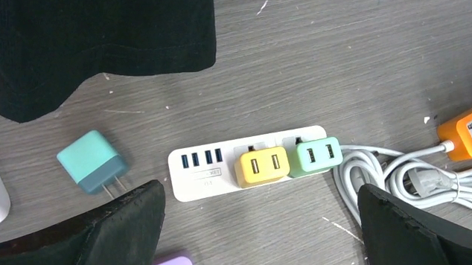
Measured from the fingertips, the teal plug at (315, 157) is 13.3 centimeters away.
